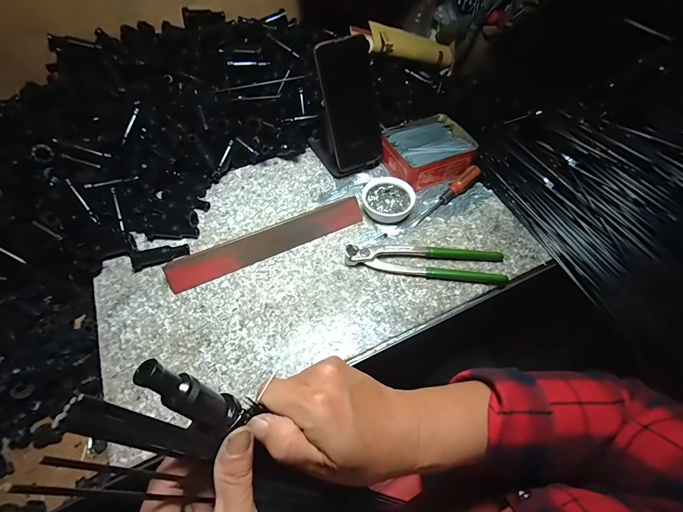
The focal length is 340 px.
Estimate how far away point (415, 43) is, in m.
0.62
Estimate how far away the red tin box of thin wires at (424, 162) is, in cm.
52.8
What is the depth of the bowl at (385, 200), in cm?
48.0
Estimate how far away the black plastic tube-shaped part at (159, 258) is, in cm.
42.9
